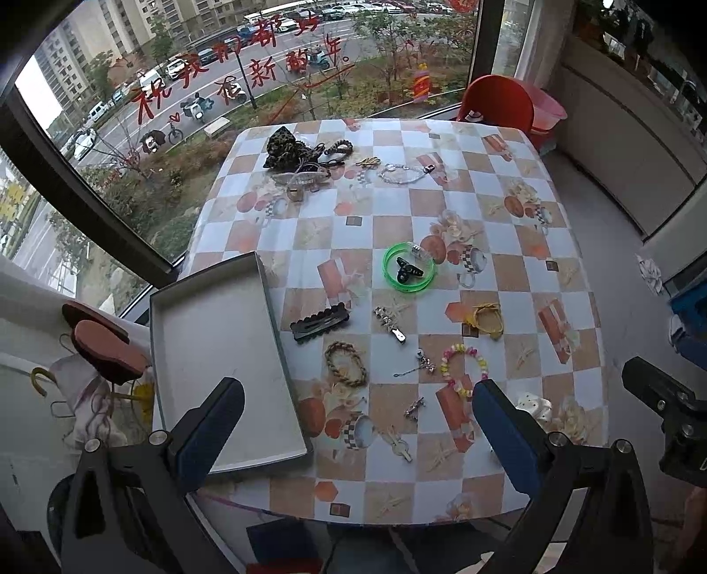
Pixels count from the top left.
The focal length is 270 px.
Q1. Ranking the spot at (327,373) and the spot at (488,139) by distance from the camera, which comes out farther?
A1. That's the spot at (488,139).

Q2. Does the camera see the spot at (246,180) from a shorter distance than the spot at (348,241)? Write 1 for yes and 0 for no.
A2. 0

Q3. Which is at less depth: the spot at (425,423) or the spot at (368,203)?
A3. Closer: the spot at (425,423)

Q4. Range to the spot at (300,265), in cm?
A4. Approximately 40.8 cm.

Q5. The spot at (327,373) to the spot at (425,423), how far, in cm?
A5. Straight line: 14.3 cm.

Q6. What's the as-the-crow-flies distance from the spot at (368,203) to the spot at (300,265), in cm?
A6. Looks like 15.8 cm.

